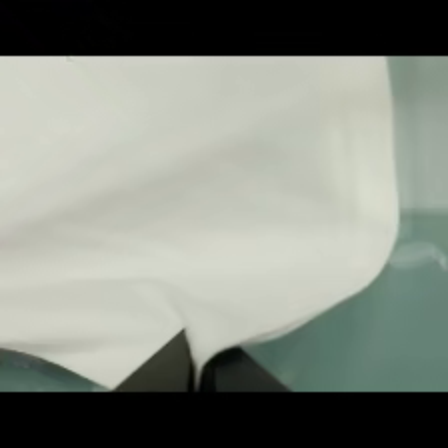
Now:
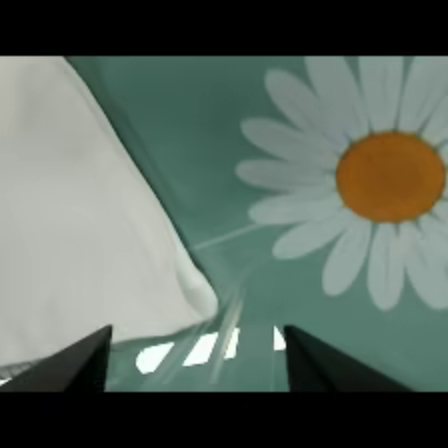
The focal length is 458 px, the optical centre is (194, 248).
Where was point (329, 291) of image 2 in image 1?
out of view
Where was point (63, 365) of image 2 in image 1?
on the gripper
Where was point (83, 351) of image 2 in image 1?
on the gripper
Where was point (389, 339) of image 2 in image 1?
out of view
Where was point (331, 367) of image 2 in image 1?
on the gripper
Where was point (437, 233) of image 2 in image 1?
out of view
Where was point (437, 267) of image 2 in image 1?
out of view
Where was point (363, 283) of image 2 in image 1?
out of view
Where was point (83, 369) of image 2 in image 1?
on the gripper
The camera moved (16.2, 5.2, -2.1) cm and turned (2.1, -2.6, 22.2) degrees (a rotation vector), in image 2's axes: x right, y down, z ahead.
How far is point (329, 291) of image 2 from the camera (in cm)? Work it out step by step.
Match in image 1: out of view, so can't triangulate
Estimated depth ≈ 23.2 cm
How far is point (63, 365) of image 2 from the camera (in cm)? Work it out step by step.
Match in image 1: it moves with the camera, so can't triangulate
Estimated depth ≈ 15.0 cm
